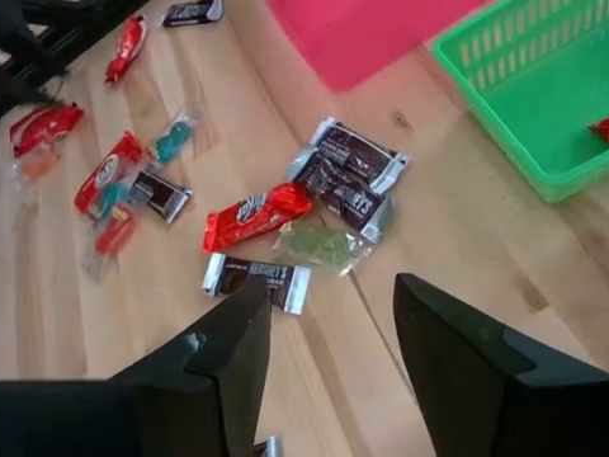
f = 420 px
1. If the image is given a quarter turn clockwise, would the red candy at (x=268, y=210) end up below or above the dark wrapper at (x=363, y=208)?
above
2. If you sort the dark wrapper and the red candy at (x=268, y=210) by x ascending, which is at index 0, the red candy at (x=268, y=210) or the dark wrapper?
the red candy
